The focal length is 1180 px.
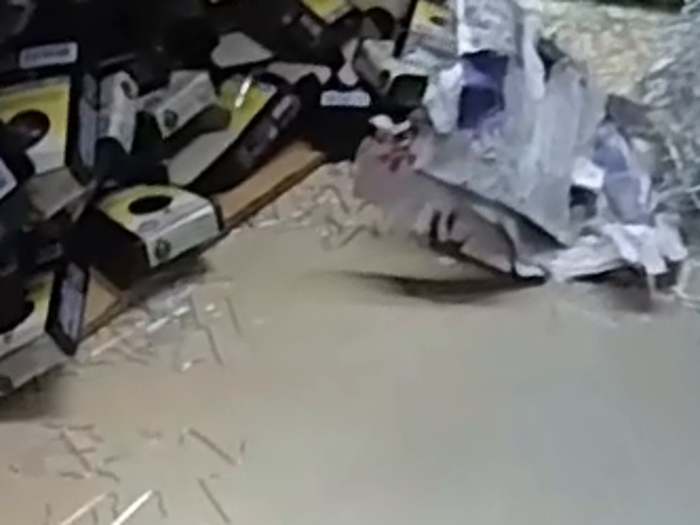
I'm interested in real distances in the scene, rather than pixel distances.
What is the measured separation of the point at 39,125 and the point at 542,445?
0.291 m

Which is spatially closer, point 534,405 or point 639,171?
point 534,405

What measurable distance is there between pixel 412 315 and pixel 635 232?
128 millimetres

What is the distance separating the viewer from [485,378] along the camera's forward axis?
0.595 meters

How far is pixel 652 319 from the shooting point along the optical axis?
0.626 m

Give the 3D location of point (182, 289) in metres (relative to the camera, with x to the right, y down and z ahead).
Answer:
(-0.095, 0.015, 0.659)

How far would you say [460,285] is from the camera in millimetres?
658

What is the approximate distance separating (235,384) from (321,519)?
0.323ft

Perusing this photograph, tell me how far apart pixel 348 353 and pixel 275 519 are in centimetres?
11.4

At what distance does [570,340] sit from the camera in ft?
2.016

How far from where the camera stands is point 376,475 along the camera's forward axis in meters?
0.547

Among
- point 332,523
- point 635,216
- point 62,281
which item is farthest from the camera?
point 635,216

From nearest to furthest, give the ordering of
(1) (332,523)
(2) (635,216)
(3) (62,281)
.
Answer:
1. (1) (332,523)
2. (3) (62,281)
3. (2) (635,216)

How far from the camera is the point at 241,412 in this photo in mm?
582

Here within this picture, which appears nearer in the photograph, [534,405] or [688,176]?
[534,405]

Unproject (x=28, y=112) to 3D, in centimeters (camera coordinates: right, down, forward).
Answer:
(-16.2, -7.6, 58.4)

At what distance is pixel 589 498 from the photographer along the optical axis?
53.3cm

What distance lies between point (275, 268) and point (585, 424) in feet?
0.657

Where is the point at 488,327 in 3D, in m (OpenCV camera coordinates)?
(0.072, 0.034, 0.627)

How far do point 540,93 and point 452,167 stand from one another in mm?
84

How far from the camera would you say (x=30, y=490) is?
54.6cm

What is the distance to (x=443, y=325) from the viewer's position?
63.1 cm

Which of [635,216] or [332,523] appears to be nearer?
[332,523]
